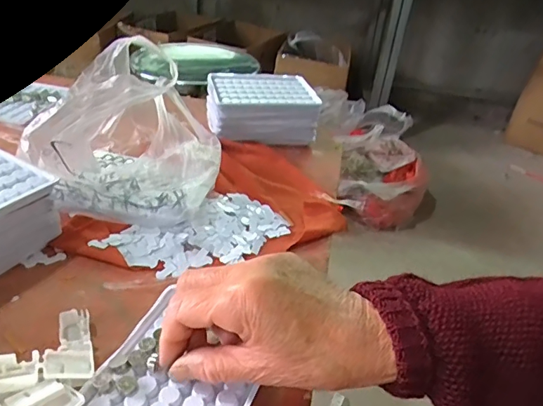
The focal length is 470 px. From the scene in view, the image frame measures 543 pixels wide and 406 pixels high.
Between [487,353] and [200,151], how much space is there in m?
0.309

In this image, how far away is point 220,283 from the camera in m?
0.266

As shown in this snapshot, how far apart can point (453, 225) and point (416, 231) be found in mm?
118

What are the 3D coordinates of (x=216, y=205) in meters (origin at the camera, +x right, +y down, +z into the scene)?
(-0.053, 0.003, 0.455)

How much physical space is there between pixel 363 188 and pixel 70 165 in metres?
1.077

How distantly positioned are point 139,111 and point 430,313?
36.9 centimetres

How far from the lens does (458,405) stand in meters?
0.254

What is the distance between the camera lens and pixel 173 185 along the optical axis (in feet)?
1.436

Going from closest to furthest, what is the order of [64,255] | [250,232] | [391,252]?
[64,255] → [250,232] → [391,252]

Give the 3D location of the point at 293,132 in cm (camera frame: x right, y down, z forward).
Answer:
(2.9, -9.0, 60.5)

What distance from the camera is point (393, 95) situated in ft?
6.978

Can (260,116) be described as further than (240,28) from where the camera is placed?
No

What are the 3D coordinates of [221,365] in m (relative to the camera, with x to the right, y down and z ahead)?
(-0.028, 0.093, 0.265)

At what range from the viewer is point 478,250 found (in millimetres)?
1369

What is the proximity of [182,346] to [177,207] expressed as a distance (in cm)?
15.7

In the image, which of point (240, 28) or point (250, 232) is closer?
point (250, 232)

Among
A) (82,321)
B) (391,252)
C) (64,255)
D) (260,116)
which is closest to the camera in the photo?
(82,321)

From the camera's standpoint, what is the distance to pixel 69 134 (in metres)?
0.408

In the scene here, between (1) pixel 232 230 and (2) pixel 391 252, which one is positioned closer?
(1) pixel 232 230

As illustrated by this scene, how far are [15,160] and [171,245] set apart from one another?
0.144 meters

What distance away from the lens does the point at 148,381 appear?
282 millimetres

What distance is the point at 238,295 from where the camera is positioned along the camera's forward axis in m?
0.252

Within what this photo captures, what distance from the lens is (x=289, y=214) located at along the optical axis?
46.1 centimetres
